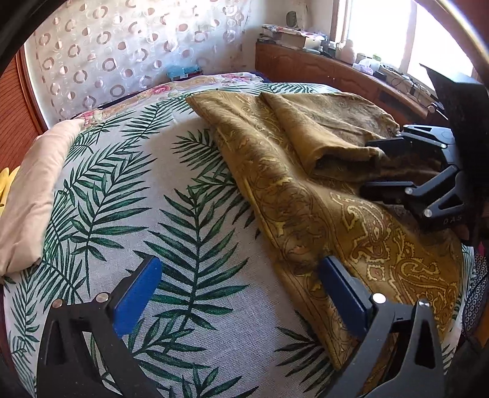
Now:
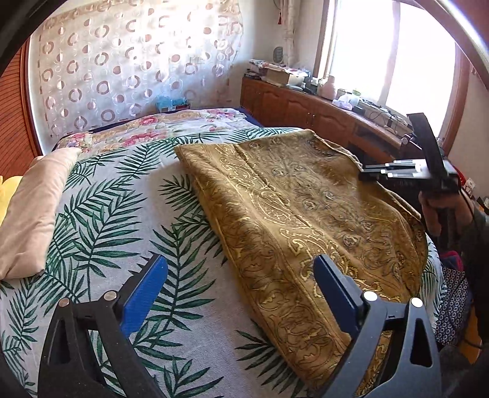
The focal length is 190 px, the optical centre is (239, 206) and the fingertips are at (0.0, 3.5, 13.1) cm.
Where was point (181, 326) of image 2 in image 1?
[203, 325]
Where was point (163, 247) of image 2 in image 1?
[176, 216]
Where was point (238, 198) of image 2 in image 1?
[274, 152]
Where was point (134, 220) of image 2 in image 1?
[141, 186]
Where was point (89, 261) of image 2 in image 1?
[87, 243]
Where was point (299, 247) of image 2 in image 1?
[353, 219]
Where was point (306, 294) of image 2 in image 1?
[359, 278]
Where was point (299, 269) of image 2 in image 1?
[350, 250]
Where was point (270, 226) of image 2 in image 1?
[318, 189]
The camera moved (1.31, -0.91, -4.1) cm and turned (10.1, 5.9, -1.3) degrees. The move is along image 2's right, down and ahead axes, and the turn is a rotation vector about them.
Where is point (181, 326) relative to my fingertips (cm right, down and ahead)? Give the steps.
Same point in image 1: (203, 325)
Lens distortion: too large to triangulate
Depth by eye ≈ 11.5 cm
Right of the camera ≈ -4.4 cm
Down from the camera ≈ 9.0 cm
From the fingertips = (right, down, depth) - fingertips = (-4.4, 9.0, 11.5) - (0.0, 3.5, 13.1) = (-4.4, 5.5, -1.6) cm
Between the fingers? no
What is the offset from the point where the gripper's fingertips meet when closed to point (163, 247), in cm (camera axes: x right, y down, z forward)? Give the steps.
Same point in image 1: (176, 216)
Lens distortion: too large to triangulate
Depth by eye ≈ 16.3 cm
Right of the camera ≈ -7.1 cm
Down from the camera ≈ 3.8 cm
From the fingertips = (right, down, depth) - fingertips = (-7.1, 3.8, 16.3) - (0.0, 3.5, 13.1) = (-7.1, 0.3, 3.2) cm
Between the fingers? no
